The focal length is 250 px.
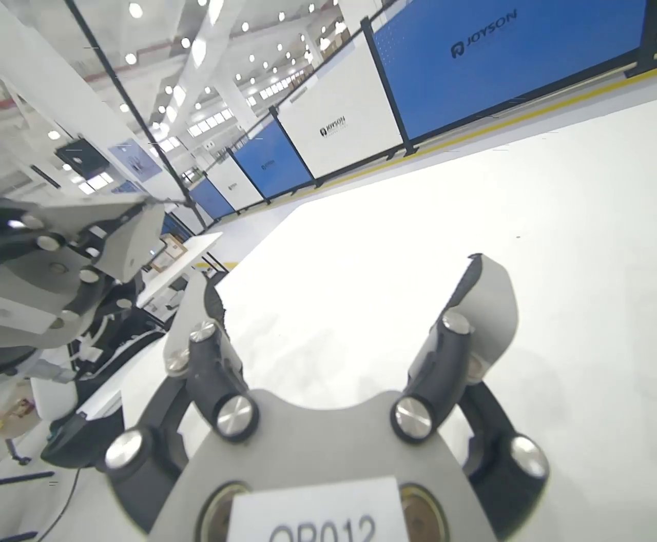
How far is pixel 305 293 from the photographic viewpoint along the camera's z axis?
33.2 centimetres

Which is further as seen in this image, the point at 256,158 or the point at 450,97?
the point at 256,158

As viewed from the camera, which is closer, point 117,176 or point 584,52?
point 584,52

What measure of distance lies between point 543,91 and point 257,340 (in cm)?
239.9

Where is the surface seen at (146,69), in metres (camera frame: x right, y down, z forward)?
(-3.776, -3.824, 4.624)

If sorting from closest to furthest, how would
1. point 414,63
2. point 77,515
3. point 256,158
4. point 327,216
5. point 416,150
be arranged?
point 327,216, point 77,515, point 414,63, point 416,150, point 256,158

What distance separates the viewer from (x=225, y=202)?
472.1cm

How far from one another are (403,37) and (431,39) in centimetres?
20.5

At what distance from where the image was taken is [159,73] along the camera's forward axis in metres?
4.78

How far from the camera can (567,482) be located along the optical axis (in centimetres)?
10.4

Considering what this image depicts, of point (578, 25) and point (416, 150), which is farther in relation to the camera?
point (416, 150)

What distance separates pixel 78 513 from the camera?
118.8cm

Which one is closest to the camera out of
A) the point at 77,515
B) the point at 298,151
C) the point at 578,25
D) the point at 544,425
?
the point at 544,425

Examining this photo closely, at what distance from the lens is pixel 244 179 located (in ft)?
12.70

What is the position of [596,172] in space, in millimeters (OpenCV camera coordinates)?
(256, -83, 223)

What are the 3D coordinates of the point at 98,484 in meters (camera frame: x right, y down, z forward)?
(-1.319, 1.277, 1.261)

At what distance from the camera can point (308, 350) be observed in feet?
0.81

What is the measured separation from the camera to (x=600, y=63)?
1405mm

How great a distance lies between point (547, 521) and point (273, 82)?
22.142ft

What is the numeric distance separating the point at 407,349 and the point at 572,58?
2.33m

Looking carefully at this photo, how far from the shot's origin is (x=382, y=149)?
2421mm

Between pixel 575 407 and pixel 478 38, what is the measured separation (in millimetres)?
2305

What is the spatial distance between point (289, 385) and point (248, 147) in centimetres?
368.7
